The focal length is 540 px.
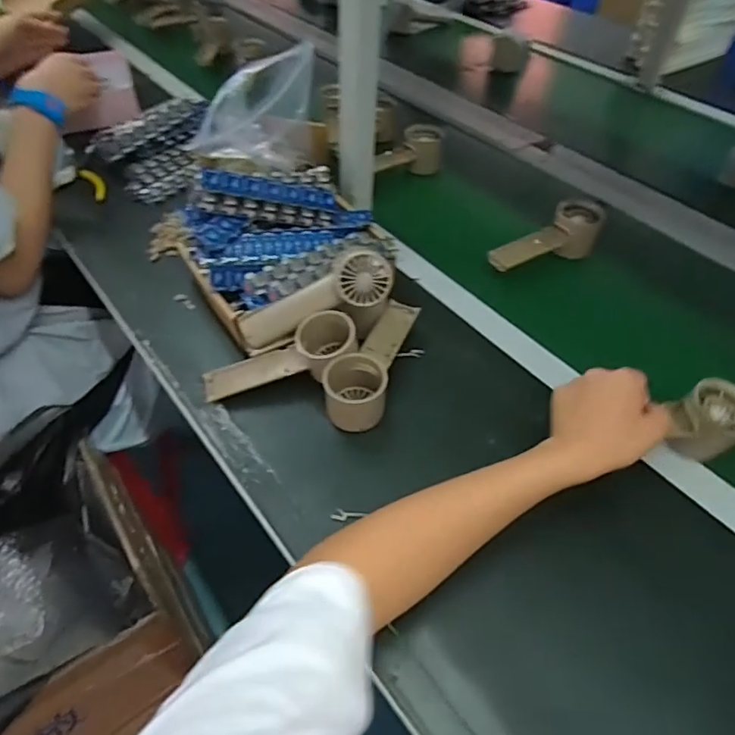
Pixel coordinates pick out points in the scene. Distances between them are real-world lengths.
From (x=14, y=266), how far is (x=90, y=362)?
0.17 metres

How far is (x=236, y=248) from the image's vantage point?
1.869ft

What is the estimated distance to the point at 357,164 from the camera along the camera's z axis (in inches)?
25.79

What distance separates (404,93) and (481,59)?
0.944 ft

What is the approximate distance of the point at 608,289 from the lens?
31.48 inches

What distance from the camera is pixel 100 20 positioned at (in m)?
1.16

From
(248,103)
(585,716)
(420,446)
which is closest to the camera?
(585,716)

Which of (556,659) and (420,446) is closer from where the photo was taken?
(556,659)

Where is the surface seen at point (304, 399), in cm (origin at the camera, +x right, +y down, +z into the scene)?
(-6.3, 3.2, 53.8)

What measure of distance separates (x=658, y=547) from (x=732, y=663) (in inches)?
3.64

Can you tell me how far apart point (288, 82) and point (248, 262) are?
0.739ft

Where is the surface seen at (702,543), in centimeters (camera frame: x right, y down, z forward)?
(28.5, 15.0, 45.6)

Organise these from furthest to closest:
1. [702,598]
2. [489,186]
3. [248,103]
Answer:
[489,186] → [248,103] → [702,598]

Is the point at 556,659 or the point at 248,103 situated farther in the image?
the point at 248,103

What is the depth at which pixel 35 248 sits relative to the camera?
67.5cm

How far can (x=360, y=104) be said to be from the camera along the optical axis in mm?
610

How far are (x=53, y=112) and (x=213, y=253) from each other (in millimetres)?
360

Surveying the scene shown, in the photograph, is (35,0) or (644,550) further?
(35,0)

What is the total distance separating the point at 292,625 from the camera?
0.884 ft

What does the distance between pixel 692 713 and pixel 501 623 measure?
0.468 ft

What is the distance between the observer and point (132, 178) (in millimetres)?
776

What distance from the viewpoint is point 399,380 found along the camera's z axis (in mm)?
564

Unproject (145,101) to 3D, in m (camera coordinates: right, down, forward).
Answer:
(-0.430, -0.515, 1.038)
